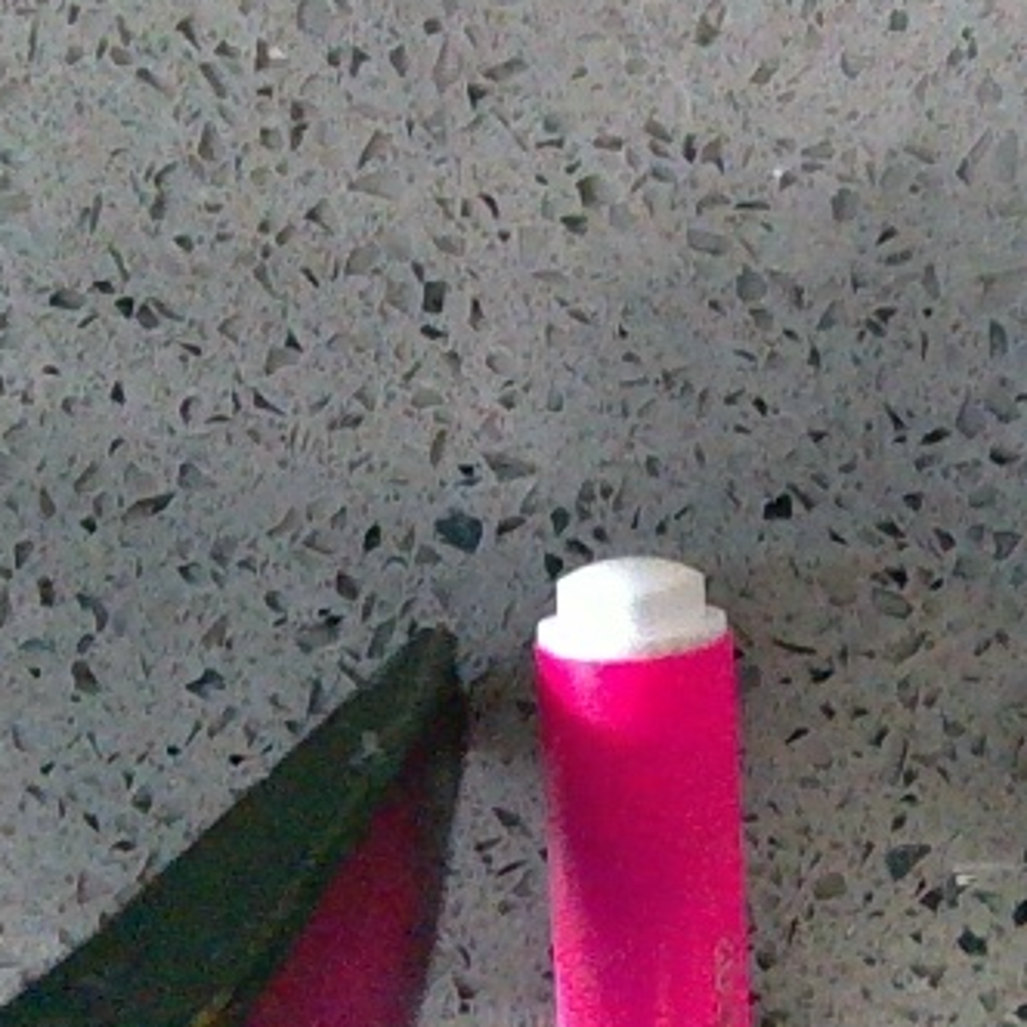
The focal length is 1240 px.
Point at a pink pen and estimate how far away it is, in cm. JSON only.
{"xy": [638, 688], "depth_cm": 8.9}
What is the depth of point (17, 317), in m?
0.102
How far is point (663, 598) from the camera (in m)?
0.091
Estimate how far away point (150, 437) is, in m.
0.102
